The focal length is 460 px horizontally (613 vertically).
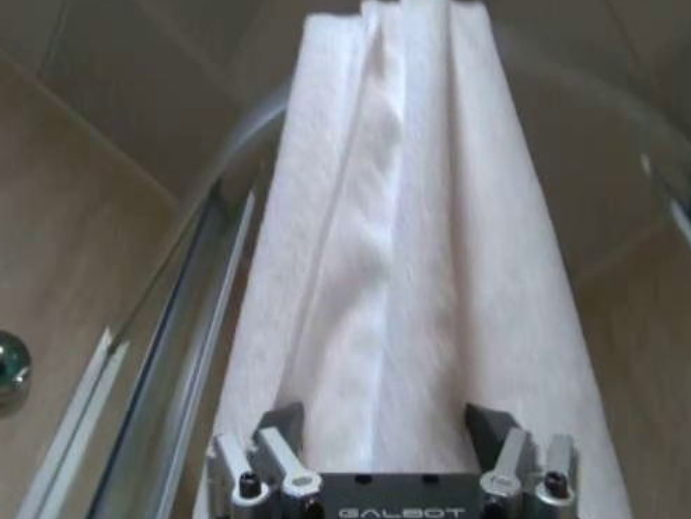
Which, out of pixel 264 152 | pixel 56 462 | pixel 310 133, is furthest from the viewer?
pixel 56 462

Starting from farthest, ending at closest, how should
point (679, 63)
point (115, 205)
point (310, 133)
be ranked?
1. point (115, 205)
2. point (679, 63)
3. point (310, 133)

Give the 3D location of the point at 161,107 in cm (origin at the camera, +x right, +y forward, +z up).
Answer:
(-39.0, 99.9, 24.4)

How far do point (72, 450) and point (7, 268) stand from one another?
27.8 centimetres

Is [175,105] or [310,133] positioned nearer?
[310,133]

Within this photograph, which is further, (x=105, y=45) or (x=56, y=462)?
(x=105, y=45)

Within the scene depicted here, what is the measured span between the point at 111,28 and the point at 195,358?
714mm

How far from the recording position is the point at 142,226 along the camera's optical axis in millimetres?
1027

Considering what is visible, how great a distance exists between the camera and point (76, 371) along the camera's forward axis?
805 mm

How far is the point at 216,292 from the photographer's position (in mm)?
492

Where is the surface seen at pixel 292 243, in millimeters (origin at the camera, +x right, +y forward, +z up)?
(-30, 269, 7)

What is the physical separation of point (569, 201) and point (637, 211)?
0.158 meters

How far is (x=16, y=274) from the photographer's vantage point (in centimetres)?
81.1

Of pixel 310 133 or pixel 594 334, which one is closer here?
pixel 310 133

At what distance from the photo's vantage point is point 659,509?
2.653 feet

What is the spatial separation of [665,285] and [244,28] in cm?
97.8

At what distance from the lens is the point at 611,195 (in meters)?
1.011

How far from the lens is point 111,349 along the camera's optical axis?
0.822 m

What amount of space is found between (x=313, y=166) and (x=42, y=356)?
2.287 feet

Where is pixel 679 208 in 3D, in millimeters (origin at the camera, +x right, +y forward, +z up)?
(404, 534, 46)

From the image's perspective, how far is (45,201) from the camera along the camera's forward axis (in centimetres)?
90.6

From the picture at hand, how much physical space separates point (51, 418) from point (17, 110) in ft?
1.632

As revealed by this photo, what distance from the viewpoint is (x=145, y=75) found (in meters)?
0.967
